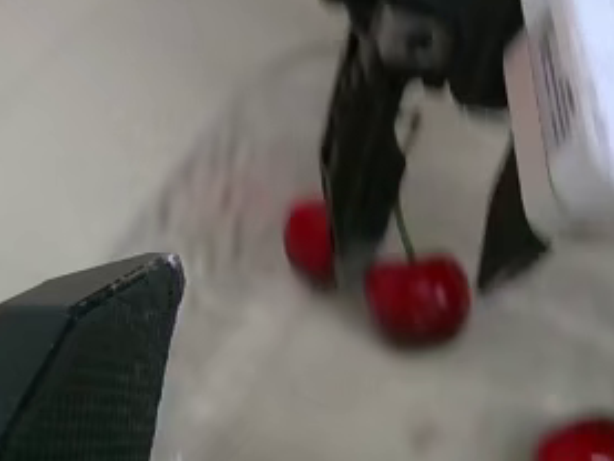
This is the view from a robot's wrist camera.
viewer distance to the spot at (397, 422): 26 cm
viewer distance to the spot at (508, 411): 26 cm
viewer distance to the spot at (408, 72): 19 cm
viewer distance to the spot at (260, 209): 31 cm
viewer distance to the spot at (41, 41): 37 cm
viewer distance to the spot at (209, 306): 28 cm
